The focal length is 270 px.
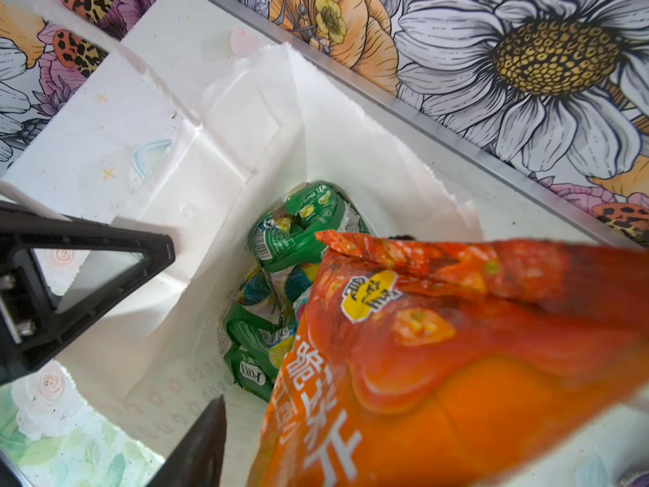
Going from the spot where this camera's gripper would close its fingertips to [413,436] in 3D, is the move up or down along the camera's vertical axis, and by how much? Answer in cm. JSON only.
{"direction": "up", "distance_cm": 1.8}

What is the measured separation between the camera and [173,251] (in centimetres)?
14.7

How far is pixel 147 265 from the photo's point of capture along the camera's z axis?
13.7cm

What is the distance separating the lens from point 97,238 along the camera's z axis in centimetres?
11.7

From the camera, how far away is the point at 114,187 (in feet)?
1.321

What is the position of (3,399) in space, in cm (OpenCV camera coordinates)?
(-45.3, 20.5, 32.5)

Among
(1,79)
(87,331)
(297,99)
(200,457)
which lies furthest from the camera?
(1,79)

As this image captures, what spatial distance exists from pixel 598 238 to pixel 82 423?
75.4 centimetres

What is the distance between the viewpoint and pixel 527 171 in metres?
0.447

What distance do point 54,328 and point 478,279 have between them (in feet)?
0.547

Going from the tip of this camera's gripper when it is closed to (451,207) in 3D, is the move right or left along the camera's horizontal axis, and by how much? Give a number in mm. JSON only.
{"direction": "right", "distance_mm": 70}

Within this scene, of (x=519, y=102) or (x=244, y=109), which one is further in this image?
(x=519, y=102)

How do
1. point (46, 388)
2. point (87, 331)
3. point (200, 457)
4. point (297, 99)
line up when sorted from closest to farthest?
1. point (200, 457)
2. point (87, 331)
3. point (297, 99)
4. point (46, 388)

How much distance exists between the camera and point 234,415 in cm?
22.1

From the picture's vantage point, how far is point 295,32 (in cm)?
49.4

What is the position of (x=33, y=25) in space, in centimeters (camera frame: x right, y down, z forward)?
(-45.6, -32.0, 39.8)

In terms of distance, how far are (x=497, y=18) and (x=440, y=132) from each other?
151 mm

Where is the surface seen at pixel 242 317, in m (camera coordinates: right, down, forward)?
(-0.090, 0.076, 0.283)

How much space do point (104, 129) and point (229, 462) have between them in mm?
507

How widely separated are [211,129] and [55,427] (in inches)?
18.02

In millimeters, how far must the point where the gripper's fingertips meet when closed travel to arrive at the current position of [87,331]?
117

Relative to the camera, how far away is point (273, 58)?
144 mm

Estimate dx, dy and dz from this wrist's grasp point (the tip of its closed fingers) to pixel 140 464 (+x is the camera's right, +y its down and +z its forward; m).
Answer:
(-0.228, 0.212, 0.224)

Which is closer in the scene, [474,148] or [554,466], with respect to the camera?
[554,466]

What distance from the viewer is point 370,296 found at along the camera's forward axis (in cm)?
9.8

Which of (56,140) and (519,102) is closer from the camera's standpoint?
(519,102)

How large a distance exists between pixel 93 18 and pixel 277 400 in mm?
686
